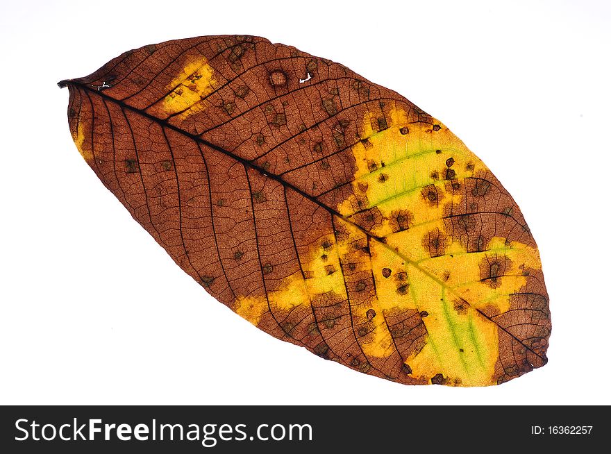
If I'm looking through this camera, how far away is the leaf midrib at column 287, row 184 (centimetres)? Around 19.5cm
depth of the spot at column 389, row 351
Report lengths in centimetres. Around 20.7cm
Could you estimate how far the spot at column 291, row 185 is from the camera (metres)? Around 0.195m
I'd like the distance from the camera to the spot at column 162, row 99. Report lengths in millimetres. Around 191mm
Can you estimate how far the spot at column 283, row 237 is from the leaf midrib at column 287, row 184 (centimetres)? Around 1.3cm
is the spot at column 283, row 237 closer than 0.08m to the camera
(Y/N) N
